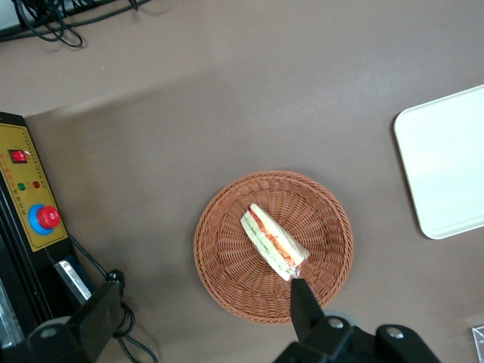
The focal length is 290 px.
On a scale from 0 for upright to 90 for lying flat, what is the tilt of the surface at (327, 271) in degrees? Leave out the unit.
38
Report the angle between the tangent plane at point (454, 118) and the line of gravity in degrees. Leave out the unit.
90
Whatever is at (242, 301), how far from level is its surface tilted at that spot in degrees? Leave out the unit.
51
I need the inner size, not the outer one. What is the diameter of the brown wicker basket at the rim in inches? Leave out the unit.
10.7
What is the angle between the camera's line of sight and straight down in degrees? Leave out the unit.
6
